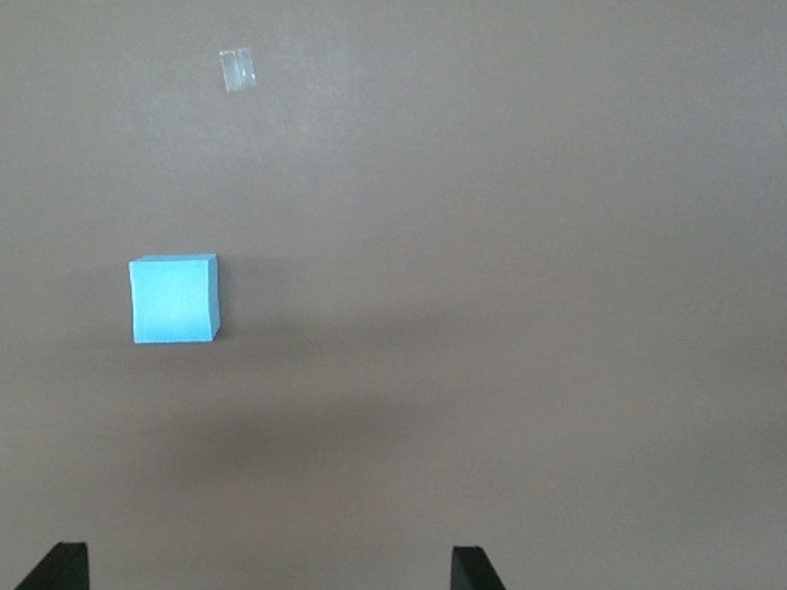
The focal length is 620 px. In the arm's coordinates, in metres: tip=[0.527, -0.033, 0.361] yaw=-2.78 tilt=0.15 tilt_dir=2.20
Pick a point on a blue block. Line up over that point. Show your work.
Blue block: pixel (173, 287)
Spot straight below the gripper: (281, 301)
Gap right in the image ≈ -0.076 m
Gap up in the image ≈ 0.026 m
Image right, in the arm's axes = (cos(yaw), sin(yaw)) = (cos(-2.78), sin(-2.78)) = (-0.935, -0.354)
Image up, in the arm's axes = (-sin(yaw), cos(yaw)) = (0.354, -0.935)
Move = gap right · image right + gap up · image up = -0.076 · (-0.935, -0.354) + 0.026 · (0.354, -0.935) = (0.080, 0.003) m
Target = tip + move = (0.527, -0.033) + (0.080, 0.003) = (0.607, -0.030) m
Distance to move = √(0.080² + 0.003²) = 0.080 m
Lined up before the move (within 0.02 m)? 0.080 ≥ 0.02, so no
